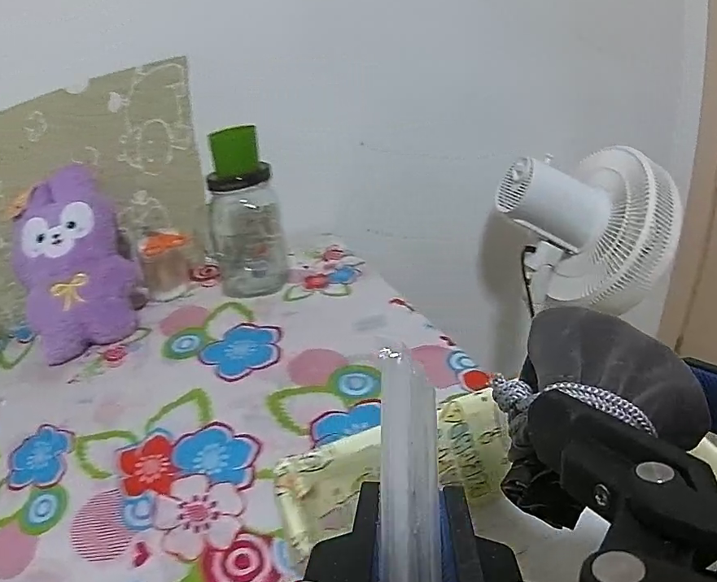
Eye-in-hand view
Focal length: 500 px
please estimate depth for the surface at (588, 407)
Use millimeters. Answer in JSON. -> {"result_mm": 106}
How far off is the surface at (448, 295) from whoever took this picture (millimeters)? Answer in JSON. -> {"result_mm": 880}
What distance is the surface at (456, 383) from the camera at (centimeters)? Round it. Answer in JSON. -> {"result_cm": 40}
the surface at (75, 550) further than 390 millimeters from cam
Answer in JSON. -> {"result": false}
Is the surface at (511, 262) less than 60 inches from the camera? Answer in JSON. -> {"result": true}
